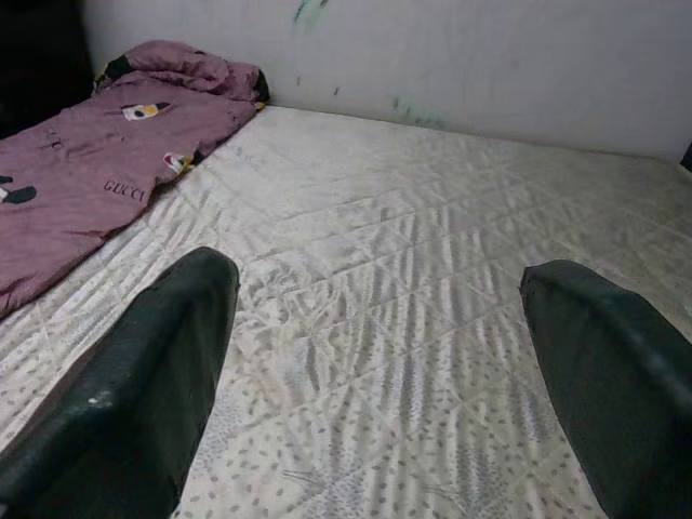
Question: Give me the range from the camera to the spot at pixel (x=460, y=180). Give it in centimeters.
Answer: 104.0 centimetres

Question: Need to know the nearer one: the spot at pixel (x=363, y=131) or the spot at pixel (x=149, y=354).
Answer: The spot at pixel (x=149, y=354)

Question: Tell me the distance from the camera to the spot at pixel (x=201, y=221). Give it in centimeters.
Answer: 80.5 centimetres

